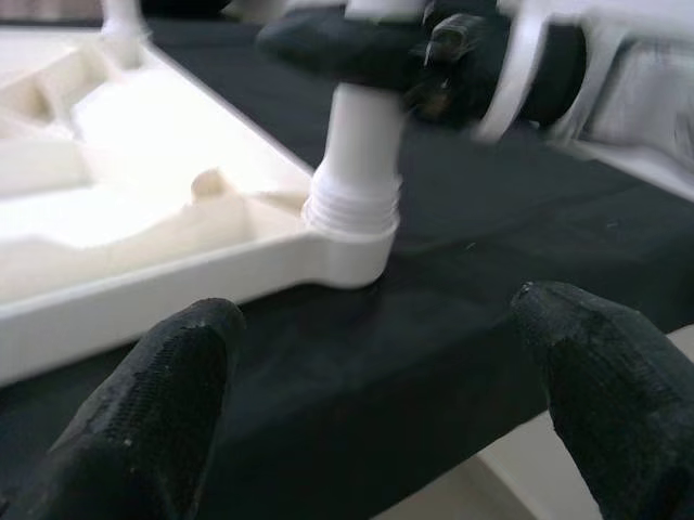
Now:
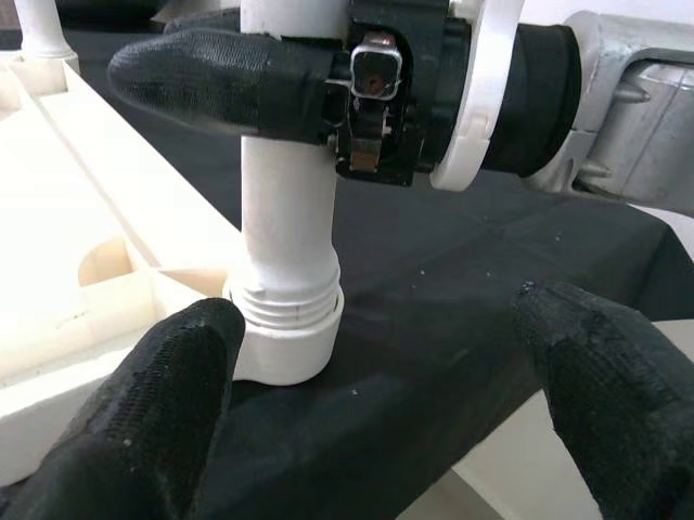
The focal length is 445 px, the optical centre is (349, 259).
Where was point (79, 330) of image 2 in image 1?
[188, 236]
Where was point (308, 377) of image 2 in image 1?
[364, 283]
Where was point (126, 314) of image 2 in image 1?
[222, 226]
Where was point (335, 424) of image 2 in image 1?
[389, 320]
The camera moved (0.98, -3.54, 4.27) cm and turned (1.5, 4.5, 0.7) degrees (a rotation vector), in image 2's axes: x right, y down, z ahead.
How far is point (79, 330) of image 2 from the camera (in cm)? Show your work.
Match in image 1: (188, 236)
Lens distortion: small
Corrected for the turn = (188, 236) rotated by (-1.5, -4.5, -0.7) degrees = (147, 249)
Shift in y = 249 - 330 = -81 px
Pixels from centre = 249 - 259 = -10 px
Depth = (focal length * move down - pixels from centre * move ahead) / shift = (445 * (-3.54) - (-10) * 4.27) / (-81) = (-1575.3 - (-42.7)) / (-81) = -1532.6 / (-81) = 18.9 cm
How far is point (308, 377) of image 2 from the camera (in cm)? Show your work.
Match in image 1: (364, 283)
Lens distortion: small
Corrected for the turn = (364, 283) rotated by (-1.5, -4.5, -0.7) degrees = (329, 295)
Shift in y = 295 - 377 = -82 px
Pixels from centre = 295 - 259 = 36 px
Depth = (focal length * move down - pixels from centre * move ahead) / shift = (445 * (-3.54) - 36 * 4.27) / (-82) = (-1575.3 - 153.72) / (-82) = -1729.02 / (-82) = 21.1 cm
